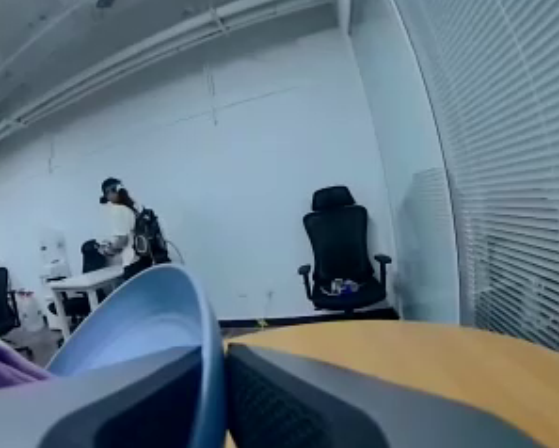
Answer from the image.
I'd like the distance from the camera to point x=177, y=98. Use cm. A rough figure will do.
About 276 cm.
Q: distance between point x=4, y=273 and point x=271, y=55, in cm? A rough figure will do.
About 370 cm.
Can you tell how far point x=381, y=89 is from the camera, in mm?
About 1717 mm.
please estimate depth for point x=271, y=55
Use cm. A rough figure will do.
About 257 cm.
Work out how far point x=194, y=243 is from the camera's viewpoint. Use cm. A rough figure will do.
About 281 cm.
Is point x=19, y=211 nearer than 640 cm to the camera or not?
Yes.
